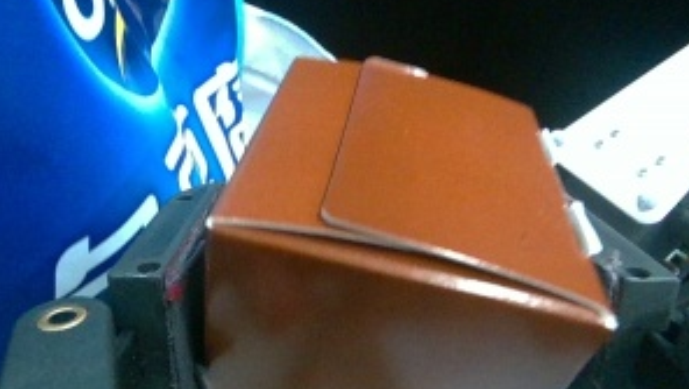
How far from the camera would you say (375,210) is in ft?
0.232

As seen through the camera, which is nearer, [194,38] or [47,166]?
[47,166]

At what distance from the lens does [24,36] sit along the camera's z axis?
0.074 meters

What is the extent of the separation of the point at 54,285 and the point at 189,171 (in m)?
0.052

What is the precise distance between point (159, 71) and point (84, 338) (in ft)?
0.270

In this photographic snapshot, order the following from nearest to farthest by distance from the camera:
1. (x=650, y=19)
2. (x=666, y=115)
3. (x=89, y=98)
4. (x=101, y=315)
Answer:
(x=101, y=315) < (x=89, y=98) < (x=666, y=115) < (x=650, y=19)

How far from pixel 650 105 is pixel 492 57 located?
79.2 centimetres

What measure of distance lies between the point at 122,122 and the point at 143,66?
0.069 ft

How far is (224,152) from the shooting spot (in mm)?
164

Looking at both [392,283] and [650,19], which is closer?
[392,283]

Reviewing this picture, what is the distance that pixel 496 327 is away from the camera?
0.067 metres

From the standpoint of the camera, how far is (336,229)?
0.066m

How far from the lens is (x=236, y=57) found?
17.4 centimetres

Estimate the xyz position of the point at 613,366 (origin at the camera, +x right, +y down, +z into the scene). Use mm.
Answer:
(41, 26, 78)

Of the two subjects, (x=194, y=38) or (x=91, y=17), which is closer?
(x=91, y=17)

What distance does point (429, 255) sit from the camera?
67 millimetres

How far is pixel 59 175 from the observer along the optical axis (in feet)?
0.272

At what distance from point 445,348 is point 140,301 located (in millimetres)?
43

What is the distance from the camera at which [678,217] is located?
0.606 feet

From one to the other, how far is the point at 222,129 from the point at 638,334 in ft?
0.421

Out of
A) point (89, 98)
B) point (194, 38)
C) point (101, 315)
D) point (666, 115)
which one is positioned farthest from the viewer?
point (666, 115)

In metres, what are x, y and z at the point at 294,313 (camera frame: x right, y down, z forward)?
(-0.007, 0.016, 0.069)

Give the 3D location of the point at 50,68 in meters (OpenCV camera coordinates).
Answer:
(-0.047, -0.020, 0.079)
